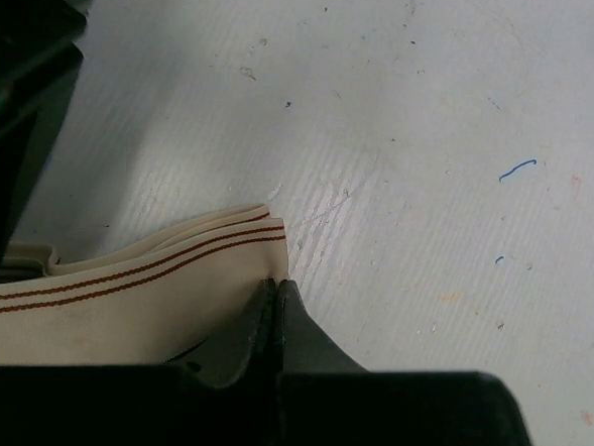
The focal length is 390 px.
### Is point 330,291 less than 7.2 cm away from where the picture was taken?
No

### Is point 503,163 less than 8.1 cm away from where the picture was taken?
No

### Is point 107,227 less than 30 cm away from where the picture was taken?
Yes

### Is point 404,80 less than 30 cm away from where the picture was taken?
Yes

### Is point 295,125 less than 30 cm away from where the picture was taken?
Yes

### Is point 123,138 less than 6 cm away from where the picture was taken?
No

